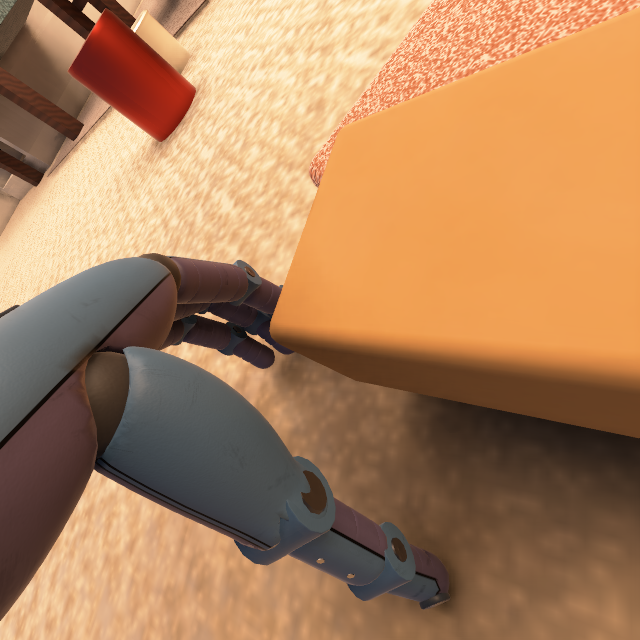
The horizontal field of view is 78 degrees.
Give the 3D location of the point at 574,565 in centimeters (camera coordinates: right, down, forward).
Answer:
(7.7, 7.4, 11.9)

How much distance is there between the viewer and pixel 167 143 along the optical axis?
24.86 inches

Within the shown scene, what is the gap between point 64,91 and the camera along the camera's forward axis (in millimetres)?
2025

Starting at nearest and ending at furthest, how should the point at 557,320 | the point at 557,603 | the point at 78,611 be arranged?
the point at 557,320, the point at 557,603, the point at 78,611

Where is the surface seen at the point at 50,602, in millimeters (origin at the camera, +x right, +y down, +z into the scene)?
(-213, 224, 311)

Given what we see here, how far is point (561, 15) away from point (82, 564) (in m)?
0.451

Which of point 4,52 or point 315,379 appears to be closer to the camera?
point 315,379

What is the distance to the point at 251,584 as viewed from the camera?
19.3cm

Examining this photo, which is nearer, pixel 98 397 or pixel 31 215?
pixel 98 397

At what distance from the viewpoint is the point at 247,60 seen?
1.727ft

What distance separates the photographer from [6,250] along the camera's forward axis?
1739mm

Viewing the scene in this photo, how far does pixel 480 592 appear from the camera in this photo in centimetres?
13.1

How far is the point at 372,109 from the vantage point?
0.787 feet

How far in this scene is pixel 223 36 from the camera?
0.666 m

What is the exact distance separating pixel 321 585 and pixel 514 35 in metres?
0.266

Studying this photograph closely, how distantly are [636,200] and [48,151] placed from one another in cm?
249.4

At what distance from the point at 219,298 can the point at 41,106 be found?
5.980ft

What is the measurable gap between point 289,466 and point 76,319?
0.060 m

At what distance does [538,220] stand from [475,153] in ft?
0.096

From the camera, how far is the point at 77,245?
30.72 inches

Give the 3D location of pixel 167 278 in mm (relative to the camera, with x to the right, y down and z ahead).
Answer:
(-46, -12, 118)

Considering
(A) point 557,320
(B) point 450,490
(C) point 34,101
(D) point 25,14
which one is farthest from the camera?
(D) point 25,14

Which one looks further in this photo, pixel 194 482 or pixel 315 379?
pixel 315 379
